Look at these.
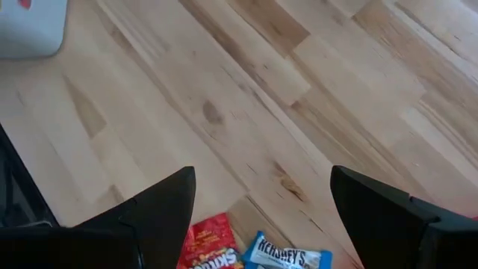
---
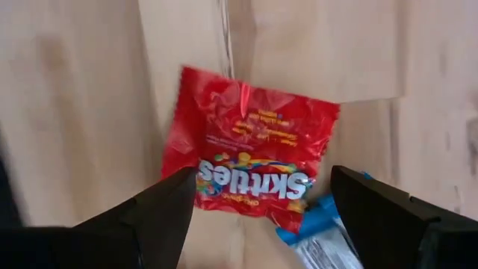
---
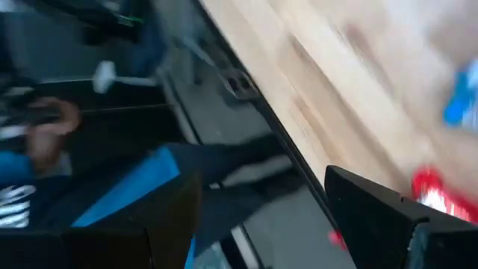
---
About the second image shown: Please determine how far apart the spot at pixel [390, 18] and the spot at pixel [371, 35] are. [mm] 11
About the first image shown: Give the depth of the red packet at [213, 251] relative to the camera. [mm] 271
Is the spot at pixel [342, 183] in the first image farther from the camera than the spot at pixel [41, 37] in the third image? Nope
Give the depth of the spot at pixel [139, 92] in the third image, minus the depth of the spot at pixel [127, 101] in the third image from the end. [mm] 1976
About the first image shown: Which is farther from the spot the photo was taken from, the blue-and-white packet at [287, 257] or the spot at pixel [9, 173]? spot at pixel [9, 173]
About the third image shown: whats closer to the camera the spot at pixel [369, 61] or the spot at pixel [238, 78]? spot at pixel [369, 61]
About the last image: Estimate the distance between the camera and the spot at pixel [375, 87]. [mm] 250
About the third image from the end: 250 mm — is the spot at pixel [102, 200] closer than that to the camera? Nope
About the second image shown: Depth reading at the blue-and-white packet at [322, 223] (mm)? 126
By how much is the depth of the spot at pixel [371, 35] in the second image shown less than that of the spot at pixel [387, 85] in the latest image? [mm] 123
